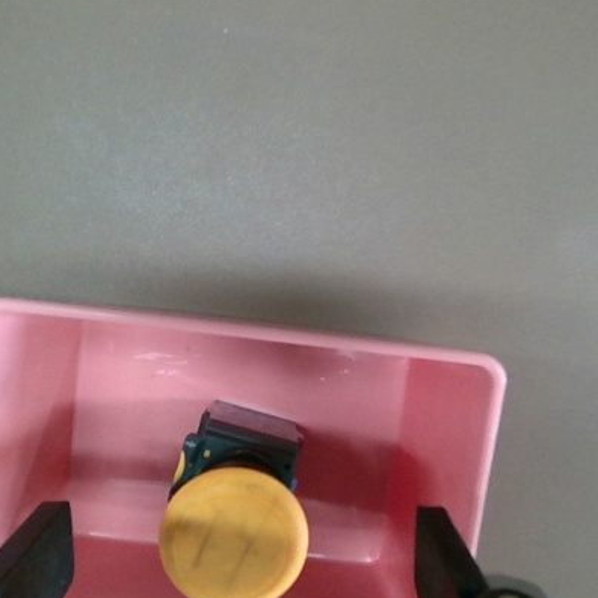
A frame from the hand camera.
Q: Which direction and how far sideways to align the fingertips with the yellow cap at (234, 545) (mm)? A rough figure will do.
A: 3mm to the left
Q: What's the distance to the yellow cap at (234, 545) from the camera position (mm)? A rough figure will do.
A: roughly 150mm
